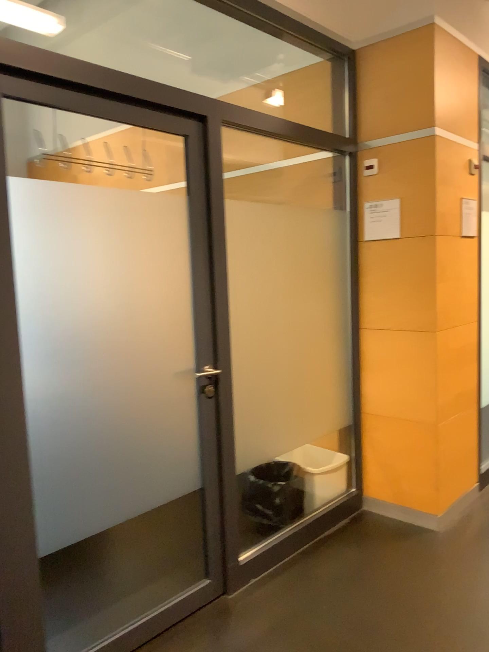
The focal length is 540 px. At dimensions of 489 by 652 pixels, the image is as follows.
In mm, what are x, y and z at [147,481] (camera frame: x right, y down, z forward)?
(-380, 610, 2107)

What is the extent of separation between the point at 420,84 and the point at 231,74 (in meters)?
1.46

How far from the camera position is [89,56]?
434 centimetres

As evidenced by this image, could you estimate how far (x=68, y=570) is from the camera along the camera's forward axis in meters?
2.64

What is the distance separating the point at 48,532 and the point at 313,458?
190 cm

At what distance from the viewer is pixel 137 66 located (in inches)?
168

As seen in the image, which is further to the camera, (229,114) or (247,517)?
(247,517)

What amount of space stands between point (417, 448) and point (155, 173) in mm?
2844

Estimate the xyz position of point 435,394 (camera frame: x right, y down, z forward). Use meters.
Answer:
(1.02, 0.38, 2.91)

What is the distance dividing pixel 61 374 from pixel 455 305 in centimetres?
213

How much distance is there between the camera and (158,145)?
14.2 feet

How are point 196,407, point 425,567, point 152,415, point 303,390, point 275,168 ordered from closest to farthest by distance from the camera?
point 152,415 → point 196,407 → point 425,567 → point 303,390 → point 275,168

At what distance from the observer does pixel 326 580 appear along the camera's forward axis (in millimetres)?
2482

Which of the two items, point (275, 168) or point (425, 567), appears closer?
point (425, 567)

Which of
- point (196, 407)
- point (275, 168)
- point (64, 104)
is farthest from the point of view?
point (275, 168)

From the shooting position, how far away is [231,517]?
240cm

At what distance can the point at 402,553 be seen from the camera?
8.87 feet

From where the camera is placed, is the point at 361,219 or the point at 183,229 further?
the point at 361,219

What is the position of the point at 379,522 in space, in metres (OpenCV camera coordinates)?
(0.76, 1.12, 3.07)

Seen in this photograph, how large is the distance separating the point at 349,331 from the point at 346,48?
62.0 inches

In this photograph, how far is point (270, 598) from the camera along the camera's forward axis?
237cm

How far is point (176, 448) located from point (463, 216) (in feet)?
6.55

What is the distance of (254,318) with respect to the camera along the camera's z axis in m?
2.53
